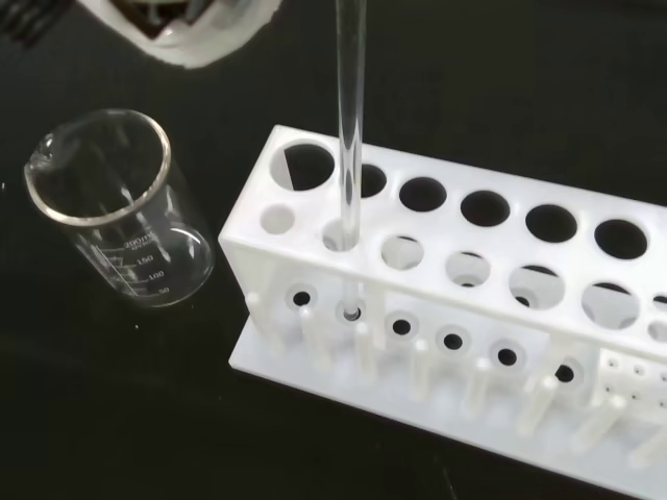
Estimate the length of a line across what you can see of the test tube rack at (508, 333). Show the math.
Real size ≈ 13.1 cm
Edge pixels: (428, 430), (484, 170)
Size in the image = √((484 - 428)² + (430 - 170)²) = 266 px
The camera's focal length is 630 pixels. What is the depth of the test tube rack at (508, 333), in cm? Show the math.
Depth = focal length · real size / size in the image = 630 · 13.1 / 266 = 31.0 cm
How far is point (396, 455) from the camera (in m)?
0.316
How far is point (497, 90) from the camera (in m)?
0.429
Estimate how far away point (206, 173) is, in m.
0.417
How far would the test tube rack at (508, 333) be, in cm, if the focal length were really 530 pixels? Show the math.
Depth = focal length · real size / size in the image = 530 · 13.1 / 266 = 26.1 cm
